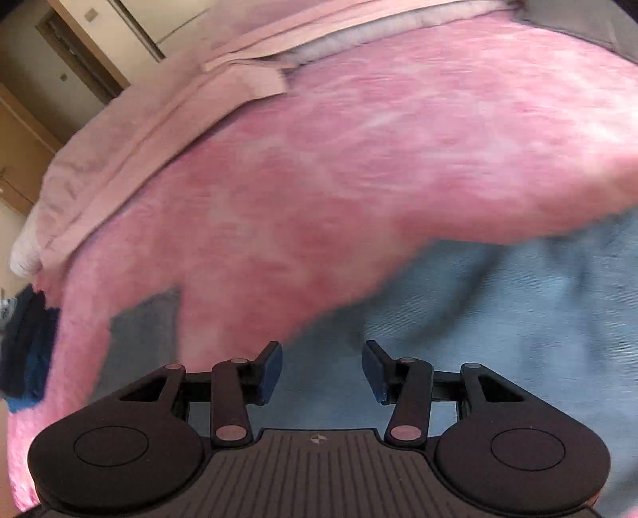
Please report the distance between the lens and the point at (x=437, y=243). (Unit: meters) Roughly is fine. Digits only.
0.21
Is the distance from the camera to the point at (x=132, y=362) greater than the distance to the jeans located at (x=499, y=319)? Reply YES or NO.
YES
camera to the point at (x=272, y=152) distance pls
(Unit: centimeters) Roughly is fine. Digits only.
40
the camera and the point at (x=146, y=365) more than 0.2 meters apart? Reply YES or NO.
YES
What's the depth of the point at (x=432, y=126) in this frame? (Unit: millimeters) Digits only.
314
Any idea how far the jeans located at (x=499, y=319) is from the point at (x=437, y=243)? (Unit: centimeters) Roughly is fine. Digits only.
7
